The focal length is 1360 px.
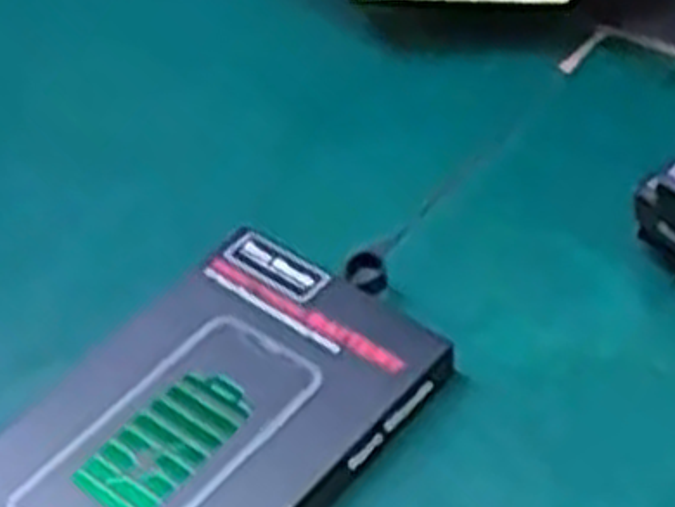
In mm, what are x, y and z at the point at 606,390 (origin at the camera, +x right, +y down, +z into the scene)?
(71, 36, 354)

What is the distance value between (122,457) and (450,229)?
4.70 inches

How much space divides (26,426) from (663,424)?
0.527 ft

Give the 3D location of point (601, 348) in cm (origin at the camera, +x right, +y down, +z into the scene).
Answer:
(7.1, 2.6, 36.3)

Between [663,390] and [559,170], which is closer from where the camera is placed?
[663,390]

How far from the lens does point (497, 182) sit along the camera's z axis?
410mm

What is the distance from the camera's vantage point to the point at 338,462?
0.33 meters

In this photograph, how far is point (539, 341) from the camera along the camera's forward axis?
365mm

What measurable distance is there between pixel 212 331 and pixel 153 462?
4.3 cm

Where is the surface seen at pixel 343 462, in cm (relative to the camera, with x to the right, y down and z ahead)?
(0.2, 5.1, 33.3)

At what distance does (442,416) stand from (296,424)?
0.124 feet

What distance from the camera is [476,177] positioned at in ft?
1.37

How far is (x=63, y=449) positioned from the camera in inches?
13.45

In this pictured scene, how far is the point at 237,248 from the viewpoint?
38.1cm

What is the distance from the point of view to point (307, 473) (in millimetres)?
329

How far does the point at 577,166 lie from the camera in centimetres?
40.5

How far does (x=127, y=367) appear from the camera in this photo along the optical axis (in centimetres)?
35.8

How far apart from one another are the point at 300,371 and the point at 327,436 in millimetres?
26

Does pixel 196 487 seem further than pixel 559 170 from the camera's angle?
No

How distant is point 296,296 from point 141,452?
0.06 m
